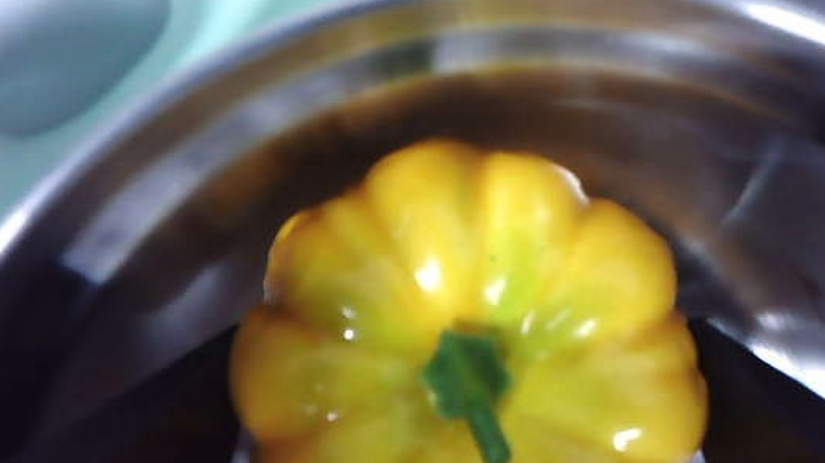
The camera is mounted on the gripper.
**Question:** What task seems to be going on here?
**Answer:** The gripper seems to be picking up or putting down a pumpkin-shaped item in a metal pan or bowl.

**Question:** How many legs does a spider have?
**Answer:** A spider has eight legs.

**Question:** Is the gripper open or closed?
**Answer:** The gripper is open, with its dark fingers spread wide apart.

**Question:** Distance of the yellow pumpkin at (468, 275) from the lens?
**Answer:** That's 9.6 cm.

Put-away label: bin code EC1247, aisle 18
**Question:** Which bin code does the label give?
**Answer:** Bin code EC1247

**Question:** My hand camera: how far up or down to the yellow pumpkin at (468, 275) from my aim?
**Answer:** Should be 2.5 cm up.

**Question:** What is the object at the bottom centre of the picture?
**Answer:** It is a shiny yellow pumpkin, or something shaped like one, with a green stem.

